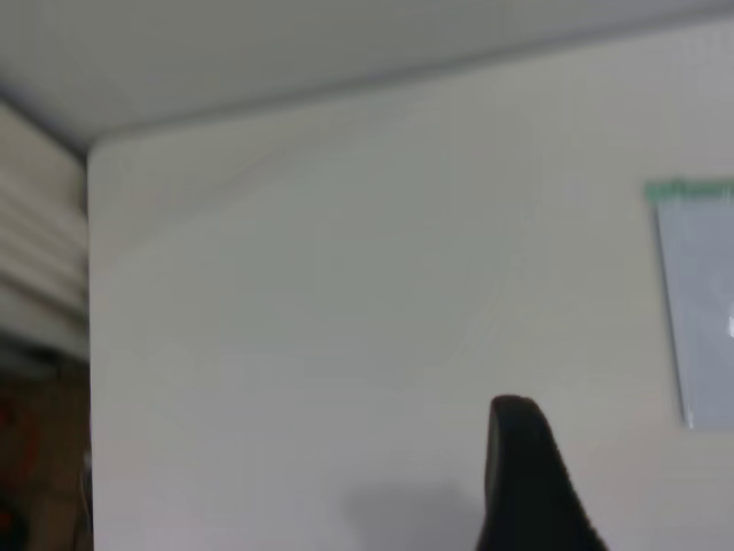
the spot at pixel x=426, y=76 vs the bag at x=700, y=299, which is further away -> the spot at pixel x=426, y=76
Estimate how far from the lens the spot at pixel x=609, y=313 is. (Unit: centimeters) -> 65.3 centimeters
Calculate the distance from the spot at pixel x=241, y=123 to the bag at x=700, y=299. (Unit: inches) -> 19.5 inches
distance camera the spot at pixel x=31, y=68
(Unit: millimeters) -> 673 millimeters
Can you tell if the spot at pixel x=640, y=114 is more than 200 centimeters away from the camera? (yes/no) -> no
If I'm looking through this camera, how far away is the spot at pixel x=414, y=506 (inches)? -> 24.5 inches
